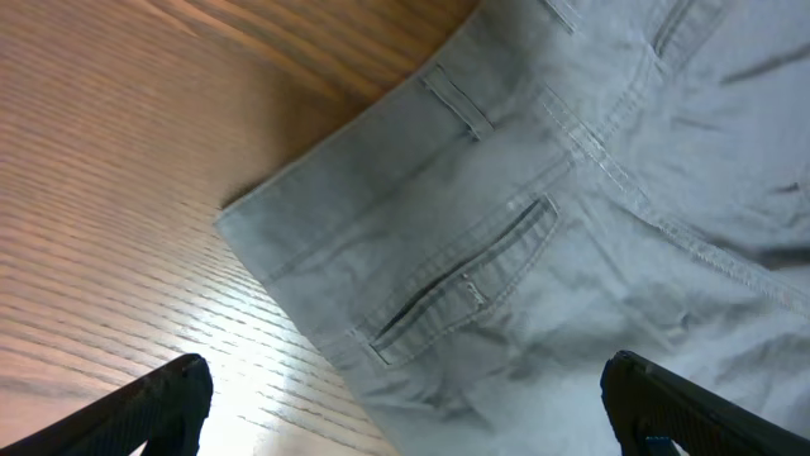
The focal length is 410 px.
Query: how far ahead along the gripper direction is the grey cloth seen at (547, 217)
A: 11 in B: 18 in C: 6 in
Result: C
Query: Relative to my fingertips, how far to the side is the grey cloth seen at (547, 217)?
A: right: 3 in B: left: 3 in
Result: A
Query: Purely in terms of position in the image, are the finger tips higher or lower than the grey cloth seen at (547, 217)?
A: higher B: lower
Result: B
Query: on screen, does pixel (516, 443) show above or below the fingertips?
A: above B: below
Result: B
